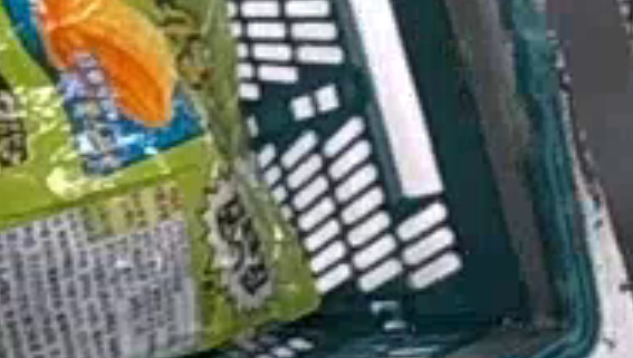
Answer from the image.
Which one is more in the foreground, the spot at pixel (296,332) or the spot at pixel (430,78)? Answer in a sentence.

For the spot at pixel (296,332) versus the spot at pixel (430,78), closer to the camera is the spot at pixel (430,78).

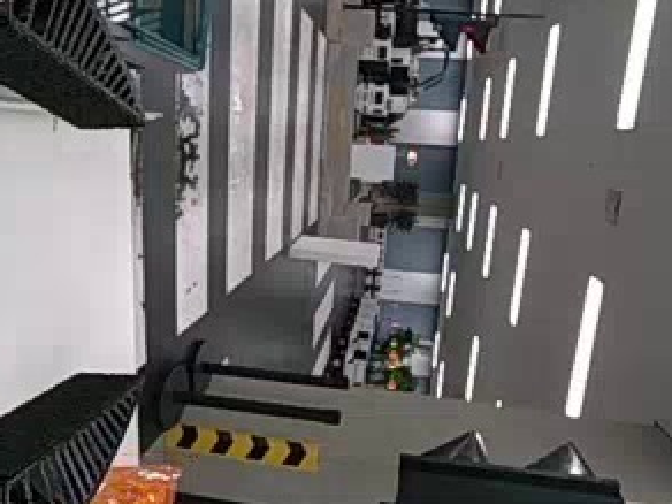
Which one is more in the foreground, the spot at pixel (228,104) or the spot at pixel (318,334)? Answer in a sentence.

For the spot at pixel (228,104) versus the spot at pixel (318,334), closer to the camera is the spot at pixel (228,104).

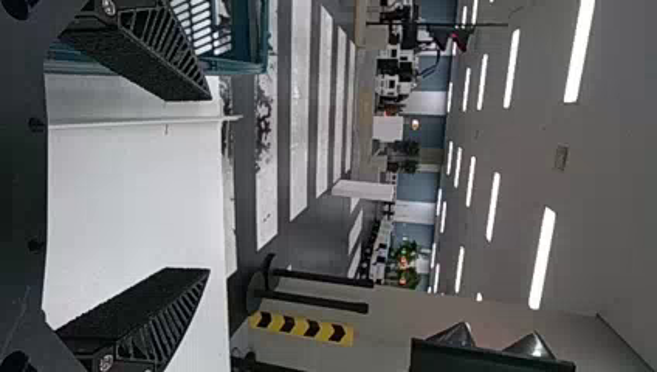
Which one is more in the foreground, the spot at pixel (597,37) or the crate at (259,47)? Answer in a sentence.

For the spot at pixel (597,37) versus the crate at (259,47), closer to the camera is the crate at (259,47).

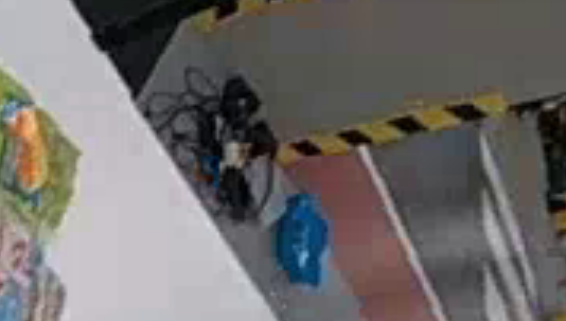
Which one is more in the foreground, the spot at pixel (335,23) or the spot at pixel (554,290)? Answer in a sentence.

For the spot at pixel (335,23) versus the spot at pixel (554,290), closer to the camera is the spot at pixel (335,23).

